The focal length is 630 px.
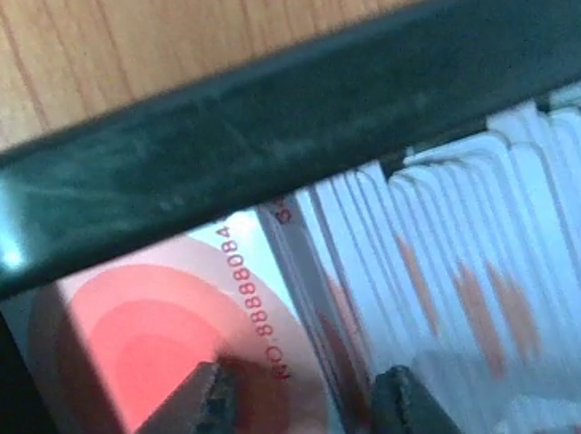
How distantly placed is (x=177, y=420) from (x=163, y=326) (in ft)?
0.089

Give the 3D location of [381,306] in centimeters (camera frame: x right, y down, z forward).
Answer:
(1.4, 1.3, 9.5)

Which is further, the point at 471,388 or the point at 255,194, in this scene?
the point at 471,388

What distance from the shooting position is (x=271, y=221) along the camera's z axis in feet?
0.300

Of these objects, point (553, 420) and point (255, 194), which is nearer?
point (255, 194)

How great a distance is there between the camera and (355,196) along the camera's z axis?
92 mm

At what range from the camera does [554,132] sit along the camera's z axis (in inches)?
3.55

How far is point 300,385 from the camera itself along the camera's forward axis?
0.316 feet

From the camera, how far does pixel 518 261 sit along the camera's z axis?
3.71 inches

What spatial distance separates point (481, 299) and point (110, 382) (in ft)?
0.194

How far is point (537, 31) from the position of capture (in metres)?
0.043

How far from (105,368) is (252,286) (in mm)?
28

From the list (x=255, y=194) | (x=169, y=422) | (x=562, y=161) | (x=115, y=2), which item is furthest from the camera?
(x=115, y=2)

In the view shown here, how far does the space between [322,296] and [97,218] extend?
55 millimetres

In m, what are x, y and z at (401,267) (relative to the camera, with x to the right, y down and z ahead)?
(0.017, 0.008, 0.095)

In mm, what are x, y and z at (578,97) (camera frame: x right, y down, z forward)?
(42, -18, 90)

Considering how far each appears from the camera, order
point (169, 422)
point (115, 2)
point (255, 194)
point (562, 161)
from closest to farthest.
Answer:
point (255, 194) → point (169, 422) → point (562, 161) → point (115, 2)

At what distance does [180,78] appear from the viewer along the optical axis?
11.8 cm

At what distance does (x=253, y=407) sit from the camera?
0.097 metres

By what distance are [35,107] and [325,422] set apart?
3.04 inches

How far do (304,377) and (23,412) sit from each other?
45 millimetres

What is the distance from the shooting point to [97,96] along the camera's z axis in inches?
4.62

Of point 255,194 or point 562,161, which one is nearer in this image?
point 255,194
